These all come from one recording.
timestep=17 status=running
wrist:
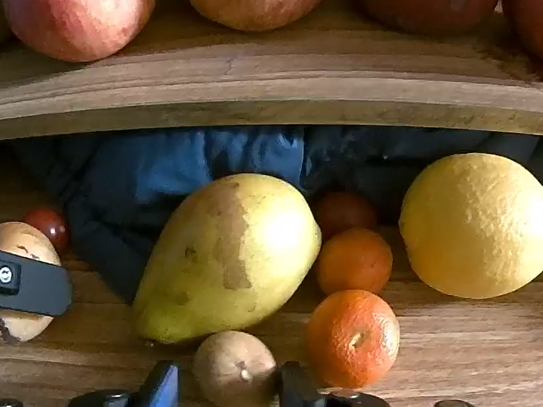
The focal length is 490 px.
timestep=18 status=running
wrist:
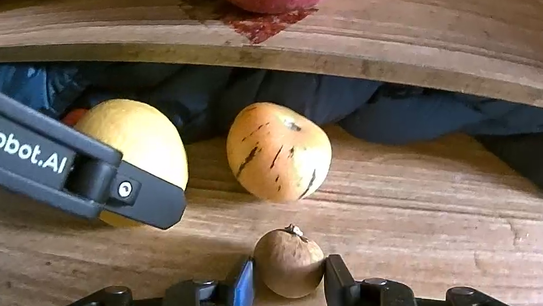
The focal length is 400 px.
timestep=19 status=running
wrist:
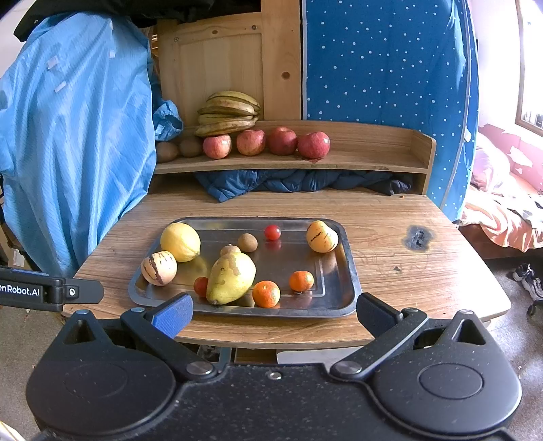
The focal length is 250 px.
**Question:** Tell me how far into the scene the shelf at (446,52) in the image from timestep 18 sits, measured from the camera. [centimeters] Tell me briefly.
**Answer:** Somewhere near 16.7cm.

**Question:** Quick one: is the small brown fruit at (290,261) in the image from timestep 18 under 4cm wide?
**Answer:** yes

